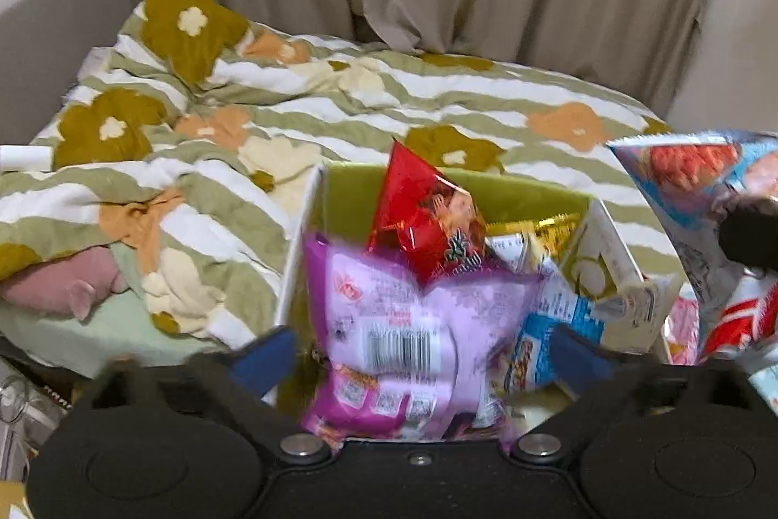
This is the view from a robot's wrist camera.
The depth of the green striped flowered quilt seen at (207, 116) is 840 mm.
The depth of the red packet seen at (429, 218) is 249 mm.
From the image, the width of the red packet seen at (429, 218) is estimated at 83 mm.
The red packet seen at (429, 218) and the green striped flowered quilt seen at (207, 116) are 834 mm apart.
